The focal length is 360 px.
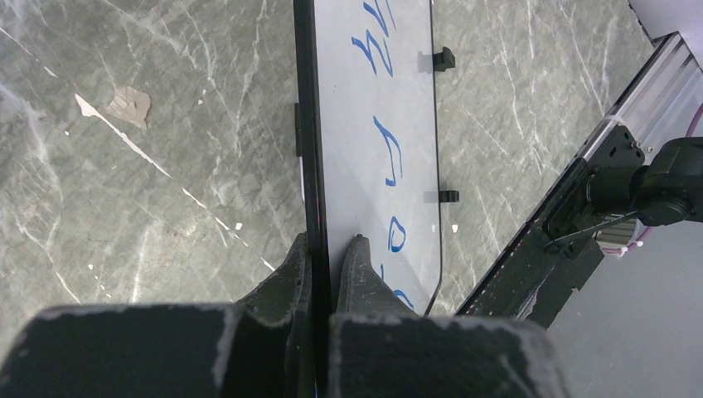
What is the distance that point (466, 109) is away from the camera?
1.392ft

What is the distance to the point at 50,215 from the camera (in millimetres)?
297

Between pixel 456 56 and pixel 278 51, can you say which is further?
pixel 456 56

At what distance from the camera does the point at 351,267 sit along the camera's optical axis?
0.106 m

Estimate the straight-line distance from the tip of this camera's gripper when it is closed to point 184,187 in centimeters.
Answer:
23.4

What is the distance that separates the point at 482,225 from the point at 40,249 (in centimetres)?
44.3

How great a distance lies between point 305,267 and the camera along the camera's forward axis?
10.5 centimetres

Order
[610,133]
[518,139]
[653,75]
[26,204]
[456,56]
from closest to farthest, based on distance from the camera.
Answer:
[26,204]
[456,56]
[518,139]
[610,133]
[653,75]

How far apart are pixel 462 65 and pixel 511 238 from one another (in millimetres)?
222

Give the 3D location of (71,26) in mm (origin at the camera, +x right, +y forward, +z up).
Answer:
(-235, 298, 147)

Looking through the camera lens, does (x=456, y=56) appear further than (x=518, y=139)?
No

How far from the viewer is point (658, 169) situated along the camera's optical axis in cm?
37.9

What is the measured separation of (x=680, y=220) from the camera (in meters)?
0.366

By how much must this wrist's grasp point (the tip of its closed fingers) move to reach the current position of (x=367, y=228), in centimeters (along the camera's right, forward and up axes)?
(1.3, 0.3, 0.6)

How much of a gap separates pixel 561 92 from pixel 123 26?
506 mm

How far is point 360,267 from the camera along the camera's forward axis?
0.349ft

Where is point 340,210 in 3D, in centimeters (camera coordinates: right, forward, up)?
(-0.4, 12.7, -0.3)

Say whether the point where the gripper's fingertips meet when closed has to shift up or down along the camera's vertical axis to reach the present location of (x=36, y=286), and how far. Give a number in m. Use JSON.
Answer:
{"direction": "down", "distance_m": 0.053}

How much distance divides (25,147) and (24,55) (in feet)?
0.245

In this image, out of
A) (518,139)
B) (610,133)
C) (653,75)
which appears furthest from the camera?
(653,75)

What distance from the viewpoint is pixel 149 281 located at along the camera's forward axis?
321 millimetres

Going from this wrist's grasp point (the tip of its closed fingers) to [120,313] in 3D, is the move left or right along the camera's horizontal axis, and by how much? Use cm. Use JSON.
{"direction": "left", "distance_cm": 1.7}

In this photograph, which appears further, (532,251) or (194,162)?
(532,251)

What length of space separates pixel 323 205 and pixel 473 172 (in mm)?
353

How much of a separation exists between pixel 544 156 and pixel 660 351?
1.228ft

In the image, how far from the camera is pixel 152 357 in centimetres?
3.3

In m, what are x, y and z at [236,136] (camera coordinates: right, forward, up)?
(-0.109, 0.342, 0.062)
